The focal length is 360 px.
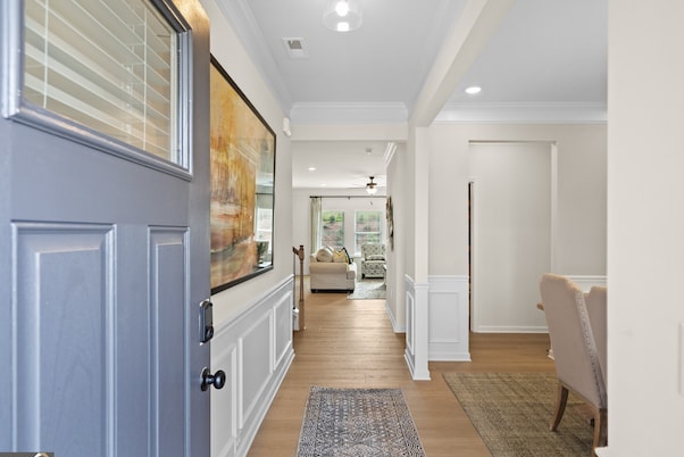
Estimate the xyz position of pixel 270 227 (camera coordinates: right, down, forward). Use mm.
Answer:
(-562, -3, 2820)

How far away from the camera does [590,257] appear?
12.5ft

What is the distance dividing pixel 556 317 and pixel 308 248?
8.92 metres

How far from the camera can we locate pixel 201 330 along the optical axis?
37.8 inches

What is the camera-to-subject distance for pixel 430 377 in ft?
10.4

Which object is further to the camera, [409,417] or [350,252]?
[350,252]

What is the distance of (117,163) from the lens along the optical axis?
621 millimetres

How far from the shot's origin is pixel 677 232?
55 cm

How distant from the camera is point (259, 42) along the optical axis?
2360mm

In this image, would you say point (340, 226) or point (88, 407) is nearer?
point (88, 407)

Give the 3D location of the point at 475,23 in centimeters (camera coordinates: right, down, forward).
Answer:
(61, -94, 164)

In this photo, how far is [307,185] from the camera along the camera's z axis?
10.2m

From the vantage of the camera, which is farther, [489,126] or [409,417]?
[489,126]

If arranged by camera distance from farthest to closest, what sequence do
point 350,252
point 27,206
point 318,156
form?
point 350,252 > point 318,156 > point 27,206

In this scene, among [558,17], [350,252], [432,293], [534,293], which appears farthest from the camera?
[350,252]

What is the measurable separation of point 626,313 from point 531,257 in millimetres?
4296

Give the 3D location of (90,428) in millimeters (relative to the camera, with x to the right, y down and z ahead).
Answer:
(-398, 316, 562)

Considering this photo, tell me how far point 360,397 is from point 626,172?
102 inches

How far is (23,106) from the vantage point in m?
0.44

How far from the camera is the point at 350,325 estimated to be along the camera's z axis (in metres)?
5.01

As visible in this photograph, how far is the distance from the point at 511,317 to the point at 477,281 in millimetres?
634

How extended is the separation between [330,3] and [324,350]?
3.31m

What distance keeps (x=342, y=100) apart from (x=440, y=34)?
4.99ft
